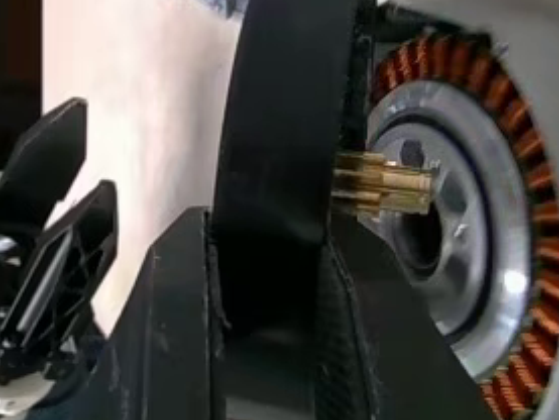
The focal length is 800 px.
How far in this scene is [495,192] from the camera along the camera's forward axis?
149 mm

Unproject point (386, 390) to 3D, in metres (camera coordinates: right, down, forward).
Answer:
(0.008, 0.015, 0.070)

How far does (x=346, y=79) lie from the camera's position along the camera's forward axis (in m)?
0.09

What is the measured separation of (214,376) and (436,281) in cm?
9.9

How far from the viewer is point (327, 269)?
85 mm

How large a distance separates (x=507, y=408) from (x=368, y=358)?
86mm

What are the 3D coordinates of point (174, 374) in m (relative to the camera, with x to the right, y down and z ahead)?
(-0.009, 0.014, 0.069)

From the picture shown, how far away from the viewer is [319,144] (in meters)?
0.09

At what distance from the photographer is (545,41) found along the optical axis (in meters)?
0.15

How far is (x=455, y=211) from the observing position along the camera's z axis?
157mm

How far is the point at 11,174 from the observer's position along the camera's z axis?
0.32 m

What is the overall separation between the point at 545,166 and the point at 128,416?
0.10 metres

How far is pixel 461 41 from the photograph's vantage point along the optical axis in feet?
0.50

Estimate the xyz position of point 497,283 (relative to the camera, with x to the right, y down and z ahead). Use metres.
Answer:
(0.037, 0.012, 0.150)

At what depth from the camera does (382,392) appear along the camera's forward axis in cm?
7.0

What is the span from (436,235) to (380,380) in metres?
0.10
